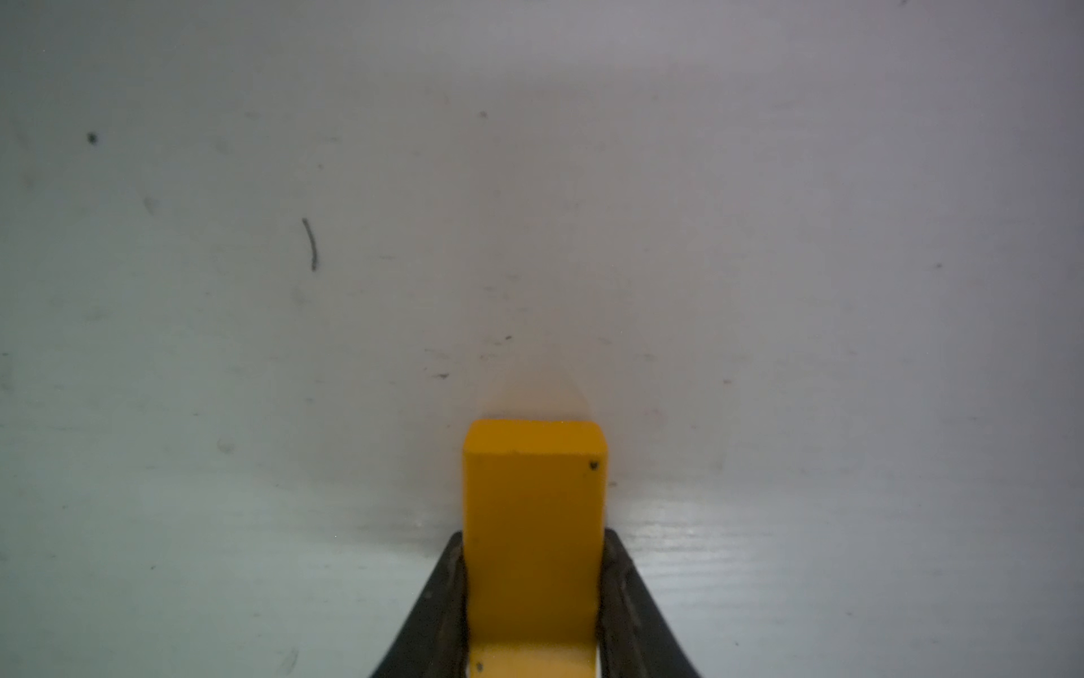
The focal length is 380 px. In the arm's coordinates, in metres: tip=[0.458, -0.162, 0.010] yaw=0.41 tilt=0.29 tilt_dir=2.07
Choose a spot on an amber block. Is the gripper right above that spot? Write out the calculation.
Amber block: at (534, 498)
Going straight down, the gripper lands at: (536, 549)
Offset right in the picture ≈ 0.000 m
Offset up in the picture ≈ 0.023 m
Picture right, in the arm's axes = (cos(yaw), sin(yaw)) = (cos(0.41), sin(0.41)) = (0.917, 0.399)
Picture up, in the arm's axes = (-sin(yaw), cos(yaw)) = (-0.399, 0.917)
Move = offset right * picture right + offset up * picture up = 0.000 * (0.917, 0.399) + 0.023 * (-0.399, 0.917) = (-0.009, 0.021) m
Goal = tip + move = (0.458, -0.162) + (-0.009, 0.021) = (0.449, -0.141) m
Distance to move = sqrt((-0.009)^2 + 0.021^2) = 0.023 m
Lined up (within 0.02 m)? 0.023 >= 0.02, so no
